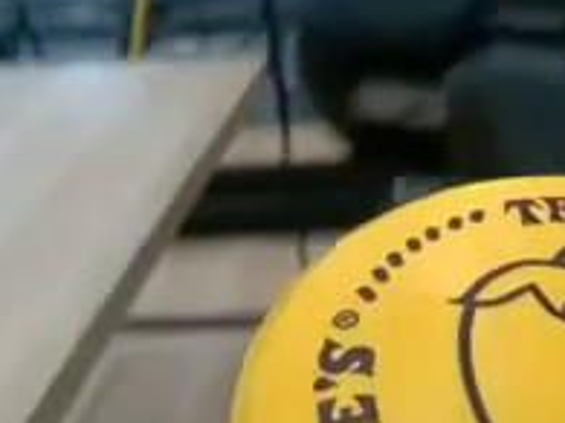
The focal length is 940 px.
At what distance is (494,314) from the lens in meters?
0.062

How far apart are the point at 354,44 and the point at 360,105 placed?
2.2cm

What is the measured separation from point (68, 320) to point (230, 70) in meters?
0.204

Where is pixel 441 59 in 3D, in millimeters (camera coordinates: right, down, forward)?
(33, -31, 194)

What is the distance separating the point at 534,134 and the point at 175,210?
164 millimetres

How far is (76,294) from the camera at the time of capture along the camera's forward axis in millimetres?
268

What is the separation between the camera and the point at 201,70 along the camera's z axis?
439mm

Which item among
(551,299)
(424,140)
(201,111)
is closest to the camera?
(551,299)

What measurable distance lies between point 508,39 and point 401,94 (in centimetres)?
2.8

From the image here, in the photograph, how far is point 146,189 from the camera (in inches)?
12.84

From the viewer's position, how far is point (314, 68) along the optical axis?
20.5cm

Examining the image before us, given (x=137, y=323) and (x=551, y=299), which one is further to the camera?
(x=137, y=323)

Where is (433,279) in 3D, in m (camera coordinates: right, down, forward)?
(0.011, 0.005, 0.065)

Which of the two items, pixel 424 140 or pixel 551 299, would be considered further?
pixel 424 140

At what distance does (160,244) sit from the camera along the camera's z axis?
0.305 metres

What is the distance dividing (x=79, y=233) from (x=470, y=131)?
0.151 meters

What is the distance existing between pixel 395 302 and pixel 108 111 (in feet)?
1.146

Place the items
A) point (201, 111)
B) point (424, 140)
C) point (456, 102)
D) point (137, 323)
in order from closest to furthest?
1. point (456, 102)
2. point (424, 140)
3. point (201, 111)
4. point (137, 323)

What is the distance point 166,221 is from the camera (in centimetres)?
30.9

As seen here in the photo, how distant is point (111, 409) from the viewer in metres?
0.464

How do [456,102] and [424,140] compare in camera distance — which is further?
[424,140]

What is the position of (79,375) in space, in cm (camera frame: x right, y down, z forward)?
(-4.9, 4.1, 24.4)

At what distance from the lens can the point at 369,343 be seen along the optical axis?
63mm
